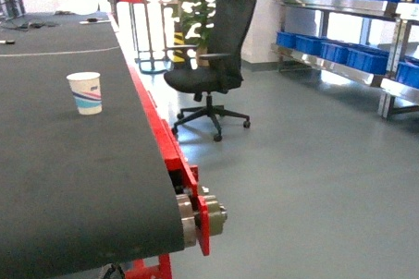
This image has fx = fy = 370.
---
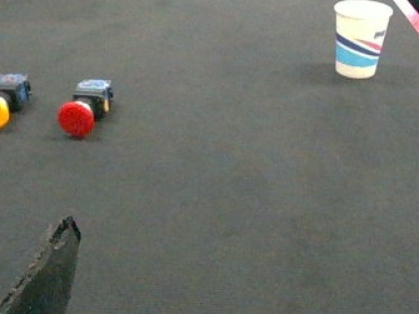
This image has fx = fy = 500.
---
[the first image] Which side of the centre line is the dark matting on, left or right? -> Left
